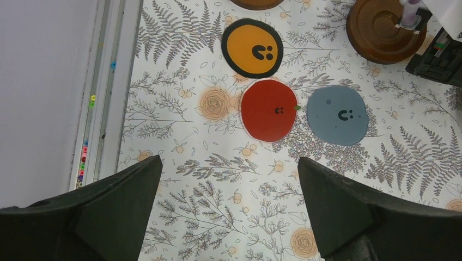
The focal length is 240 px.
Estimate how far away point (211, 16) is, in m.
0.330
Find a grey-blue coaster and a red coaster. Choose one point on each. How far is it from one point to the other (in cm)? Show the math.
Grey-blue coaster: pixel (335, 108), depth: about 32.3 cm
Red coaster: pixel (268, 110), depth: about 32.1 cm
Difference in the image plane: about 9.4 cm
Depth difference = 32.3 - 32.1 = 0.2 cm
Straight-line distance = sqrt(difference in the image plane^2 + depth difference^2) = sqrt(9.4^2 + 0.2^2) = 9.4 cm
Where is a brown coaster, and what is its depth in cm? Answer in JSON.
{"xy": [385, 43], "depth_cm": 32.5}
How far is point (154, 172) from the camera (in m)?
0.138
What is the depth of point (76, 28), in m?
0.335
